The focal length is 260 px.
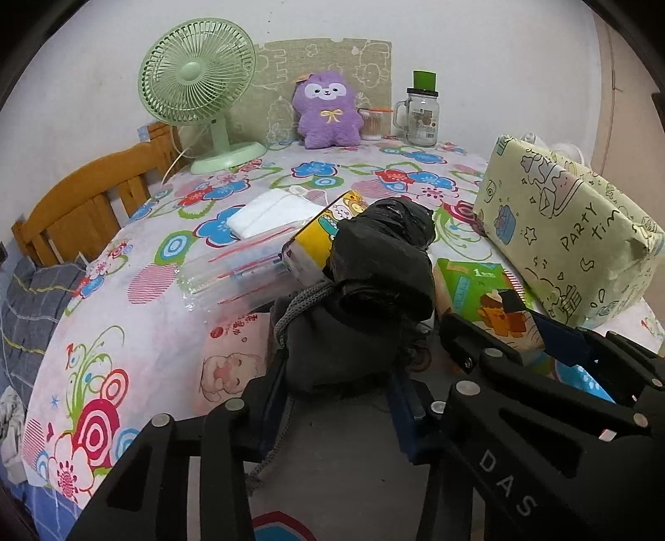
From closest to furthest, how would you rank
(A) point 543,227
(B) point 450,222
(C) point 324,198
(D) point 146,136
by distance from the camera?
1. (A) point 543,227
2. (B) point 450,222
3. (C) point 324,198
4. (D) point 146,136

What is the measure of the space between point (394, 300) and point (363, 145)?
0.50 metres

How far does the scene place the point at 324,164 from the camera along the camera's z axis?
0.37 m

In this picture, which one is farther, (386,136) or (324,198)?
(386,136)

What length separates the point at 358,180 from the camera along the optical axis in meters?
0.32

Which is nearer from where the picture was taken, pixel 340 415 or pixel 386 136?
pixel 340 415

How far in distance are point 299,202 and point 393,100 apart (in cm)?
55.8

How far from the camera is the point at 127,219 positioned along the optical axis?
0.57m

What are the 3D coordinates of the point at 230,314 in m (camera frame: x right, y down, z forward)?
(-0.061, 0.014, 0.140)

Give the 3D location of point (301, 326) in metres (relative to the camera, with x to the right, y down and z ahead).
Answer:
(-0.015, 0.015, 0.109)

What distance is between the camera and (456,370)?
12.4 cm

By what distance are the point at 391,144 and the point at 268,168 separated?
0.28 meters

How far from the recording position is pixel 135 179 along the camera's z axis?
0.49 metres

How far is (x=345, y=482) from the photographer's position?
89 mm

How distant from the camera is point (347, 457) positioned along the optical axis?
0.319 feet

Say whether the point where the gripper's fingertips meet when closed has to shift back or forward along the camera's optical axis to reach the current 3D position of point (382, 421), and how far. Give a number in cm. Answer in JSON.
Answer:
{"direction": "back", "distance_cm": 2.1}

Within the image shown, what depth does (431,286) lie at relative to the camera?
0.328ft

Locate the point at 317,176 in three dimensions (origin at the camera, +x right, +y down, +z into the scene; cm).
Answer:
(-2.6, -16.2, 33.6)

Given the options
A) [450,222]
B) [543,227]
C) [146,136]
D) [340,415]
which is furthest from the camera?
[146,136]

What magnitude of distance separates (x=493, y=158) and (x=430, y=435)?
8.88 inches

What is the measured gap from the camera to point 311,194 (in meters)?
0.29

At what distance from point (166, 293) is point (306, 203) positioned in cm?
14.3

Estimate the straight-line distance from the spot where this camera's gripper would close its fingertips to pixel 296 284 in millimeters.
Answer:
52

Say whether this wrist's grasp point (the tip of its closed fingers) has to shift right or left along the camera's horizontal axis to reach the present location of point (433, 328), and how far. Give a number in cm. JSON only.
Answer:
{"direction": "right", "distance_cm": 5.8}

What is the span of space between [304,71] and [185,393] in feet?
2.21

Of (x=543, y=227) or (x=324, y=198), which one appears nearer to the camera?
(x=543, y=227)

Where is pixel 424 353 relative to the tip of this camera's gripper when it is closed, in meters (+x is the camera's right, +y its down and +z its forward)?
(0.050, 0.000, 0.004)
